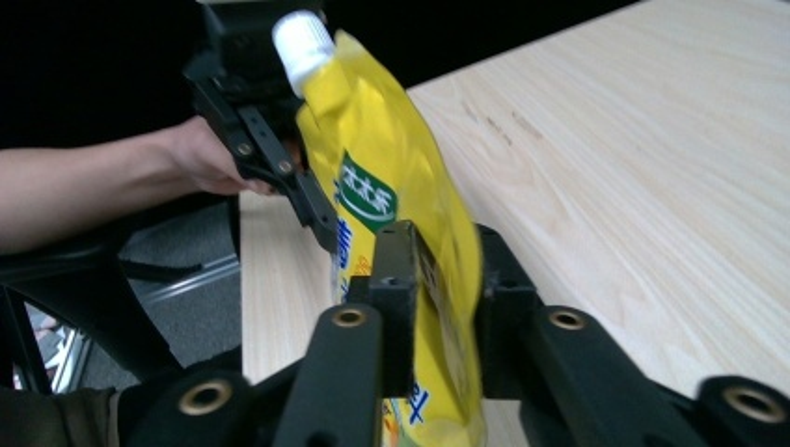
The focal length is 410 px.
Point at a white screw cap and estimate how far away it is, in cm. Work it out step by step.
Position in the image: (300, 34)
Edges: (282, 60), (331, 40)
Size in pixels = √((331 - 282)² + (60 - 40)²) = 53 px
Real size ≈ 2.0 cm
Depth = focal length · real size / size in pixels = 410 · 2.0 / 53 = 15.5 cm
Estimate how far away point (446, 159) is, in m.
0.382
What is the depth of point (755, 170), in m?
0.285
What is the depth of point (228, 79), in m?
0.225
